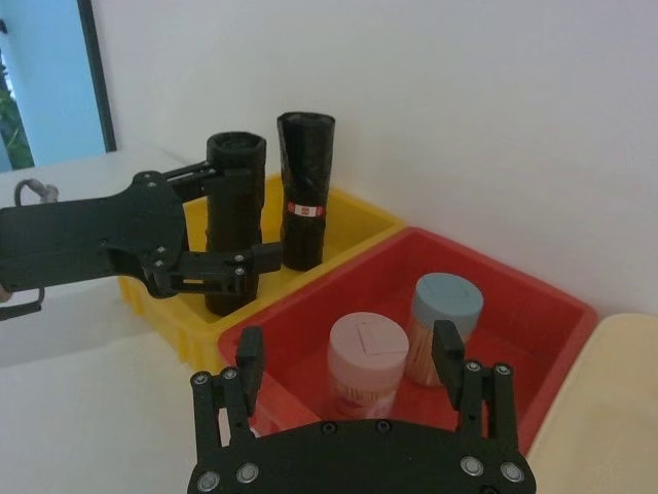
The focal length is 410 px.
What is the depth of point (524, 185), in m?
0.336
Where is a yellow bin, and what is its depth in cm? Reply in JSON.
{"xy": [357, 225], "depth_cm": 43.5}
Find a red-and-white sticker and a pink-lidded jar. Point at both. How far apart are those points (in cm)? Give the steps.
Red-and-white sticker: at (309, 211), depth ≈ 39.6 cm
Pink-lidded jar: at (368, 344), depth ≈ 24.5 cm
Gap across the image ≈ 10.3 cm
Depth gap = 39.6 − 24.5 = 15.1 cm
Distance = √(gap across the image² + depth gap²) = √(10.3² + 15.1²) = 18.3 cm
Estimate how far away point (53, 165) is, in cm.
62.7
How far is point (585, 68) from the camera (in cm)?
28.2
